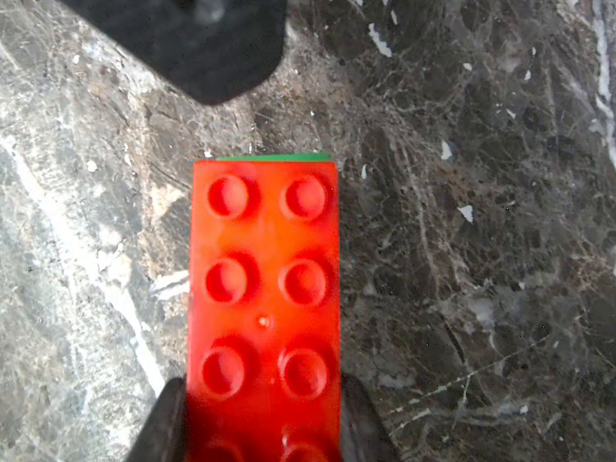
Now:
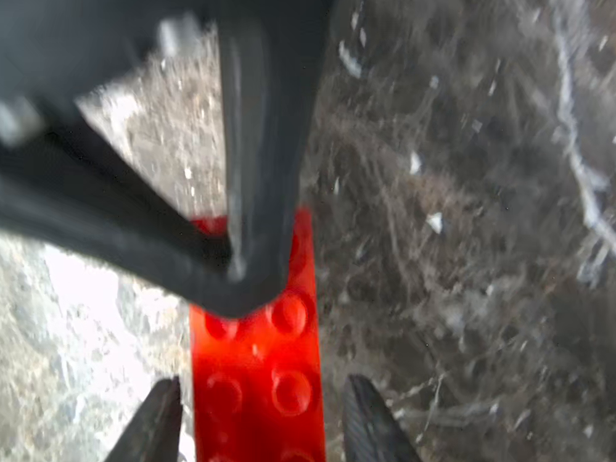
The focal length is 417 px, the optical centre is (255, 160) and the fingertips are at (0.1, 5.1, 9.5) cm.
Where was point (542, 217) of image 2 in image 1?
[578, 210]
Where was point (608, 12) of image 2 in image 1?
out of view
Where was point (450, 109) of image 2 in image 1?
[483, 96]
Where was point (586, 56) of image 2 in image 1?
out of view
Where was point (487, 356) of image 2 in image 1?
[518, 355]
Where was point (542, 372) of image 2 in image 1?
[575, 372]
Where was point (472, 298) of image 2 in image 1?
[504, 293]
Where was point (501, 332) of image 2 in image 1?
[533, 329]
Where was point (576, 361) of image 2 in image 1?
[611, 361]
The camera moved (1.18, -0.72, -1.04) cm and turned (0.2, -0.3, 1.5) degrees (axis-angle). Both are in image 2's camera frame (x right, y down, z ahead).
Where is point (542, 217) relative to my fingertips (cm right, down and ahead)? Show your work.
Match in image 1: (578, 210)
Lens distortion: small
With the camera's turn undone = (578, 210) rotated by (-0.2, 0.3, -1.5) degrees = (583, 203)
Shift in x = 583 - 542 = 41 px
Pixels from centre = 583 - 255 = 328 px
Depth = (focal length * move right - pixels from centre * move ahead) / shift = (417 * 1.18 - 328 * (-1.04)) / 41 = (492.06 - (-341.12)) / 41 = 833.18 / 41 = 20.3 cm
Right of the camera: about 14.1 cm
Down from the camera: about 2.6 cm
Offset = (right, down, depth) - fingertips = (14.1, 2.6, 20.3) - (0.1, 5.1, 9.5) = (14.0, -2.5, 10.8) cm
Between the fingers? no
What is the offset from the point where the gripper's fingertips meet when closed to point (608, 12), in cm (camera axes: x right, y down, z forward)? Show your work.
Match in image 1: out of view, so can't triangulate
Estimated depth: about 21.7 cm
Right of the camera: about 18.5 cm
Down from the camera: about -7.2 cm
Offset = (right, down, depth) - fingertips = (18.5, -7.2, 21.7) - (0.1, 5.1, 9.5) = (18.4, -12.3, 12.2) cm
Between the fingers? no
